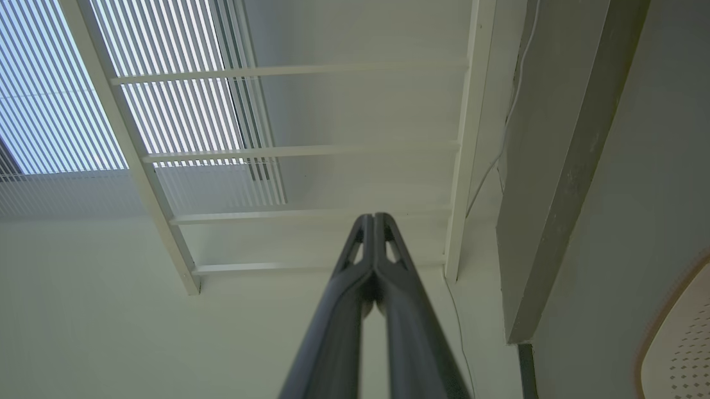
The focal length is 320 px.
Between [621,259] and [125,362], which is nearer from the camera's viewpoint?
[621,259]

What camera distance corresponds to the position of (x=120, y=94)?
725 millimetres

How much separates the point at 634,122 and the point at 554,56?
0.214 meters

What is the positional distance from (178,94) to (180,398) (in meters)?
0.880

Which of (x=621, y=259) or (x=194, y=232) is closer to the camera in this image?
(x=621, y=259)

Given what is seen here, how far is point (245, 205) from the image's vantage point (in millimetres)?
1016

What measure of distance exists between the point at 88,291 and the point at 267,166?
2.480 ft

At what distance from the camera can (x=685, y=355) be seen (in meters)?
0.361

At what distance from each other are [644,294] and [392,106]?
0.729 metres

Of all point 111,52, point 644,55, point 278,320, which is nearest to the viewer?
point 644,55

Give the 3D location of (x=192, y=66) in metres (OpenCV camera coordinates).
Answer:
(-0.384, -0.316, 0.749)

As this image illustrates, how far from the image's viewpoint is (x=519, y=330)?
0.913 metres

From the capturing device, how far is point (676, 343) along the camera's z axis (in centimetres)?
35.9

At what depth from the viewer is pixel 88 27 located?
64.7 cm

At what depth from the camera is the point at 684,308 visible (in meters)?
0.338

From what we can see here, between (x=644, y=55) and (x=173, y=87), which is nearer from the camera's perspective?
(x=644, y=55)

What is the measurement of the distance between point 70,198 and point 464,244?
1.388 metres

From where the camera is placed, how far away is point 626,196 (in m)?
0.556

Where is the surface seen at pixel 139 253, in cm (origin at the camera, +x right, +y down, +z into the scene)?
(-72.5, 18.5, 107.3)

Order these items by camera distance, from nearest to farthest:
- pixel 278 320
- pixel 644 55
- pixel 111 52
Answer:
pixel 644 55 → pixel 111 52 → pixel 278 320

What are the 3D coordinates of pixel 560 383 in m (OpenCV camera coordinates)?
(0.542, 0.486, 0.798)

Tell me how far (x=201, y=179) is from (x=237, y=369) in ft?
1.931

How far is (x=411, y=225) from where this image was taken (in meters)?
1.033
